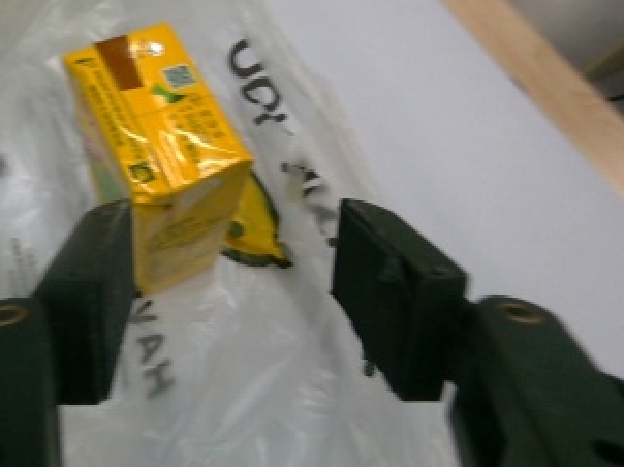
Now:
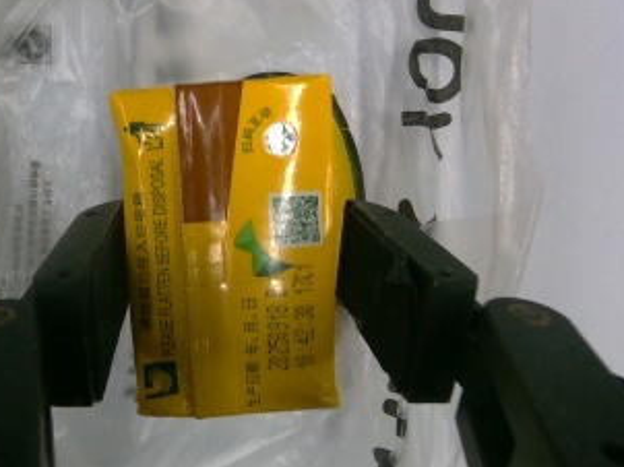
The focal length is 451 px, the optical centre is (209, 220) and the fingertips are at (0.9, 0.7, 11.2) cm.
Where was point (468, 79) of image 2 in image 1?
[284, 89]
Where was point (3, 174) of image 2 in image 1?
out of view
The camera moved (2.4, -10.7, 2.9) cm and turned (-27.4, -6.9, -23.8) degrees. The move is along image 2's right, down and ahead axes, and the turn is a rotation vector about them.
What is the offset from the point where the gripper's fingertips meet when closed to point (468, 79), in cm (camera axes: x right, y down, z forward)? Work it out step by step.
In image 1: (284, 89)
Lens distortion: small
Corrected for the turn = (284, 89) rotated by (27.4, 6.9, 23.8) degrees = (490, -136)
Shift in y = -136 - 79 = -215 px
Pixels from centre = -136 - 220 = -356 px
Depth = (focal length · move down - pixels from centre · move ahead) / shift = (451 · (-10.7) - (-356) · 2.9) / (-215) = (-4825.7 - (-1032.4)) / (-215) = -3793.3 / (-215) = 17.6 cm
Right of the camera = (x - centre x) · depth / focal length = (468 - 209) · 17.6 / 451 = 10.1 cm
Down from the camera = (y - centre y) · depth / focal length = (79 - 220) · 17.6 / 451 = -5.5 cm
Offset = (right, down, depth) - fingertips = (10.1, -5.5, 17.6) - (0.9, 0.7, 11.2) = (9.2, -6.2, 6.4) cm
Would closing now pinch that exact spot? no
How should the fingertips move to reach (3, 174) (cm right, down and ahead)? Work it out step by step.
In image 1: out of view, so can't triangulate
Estimated depth ≈ 17.6 cm
Right of the camera = (x - centre x) · depth / focal length = (3 - 209) · 17.6 / 451 = -8.0 cm
Down from the camera = (y - centre y) · depth / focal length = (174 - 220) · 17.6 / 451 = -1.8 cm
Offset = (right, down, depth) - fingertips = (-8.0, -1.8, 17.6) - (0.9, 0.7, 11.2) = (-8.9, -2.5, 6.4) cm
Would closing now pinch that exact spot? no
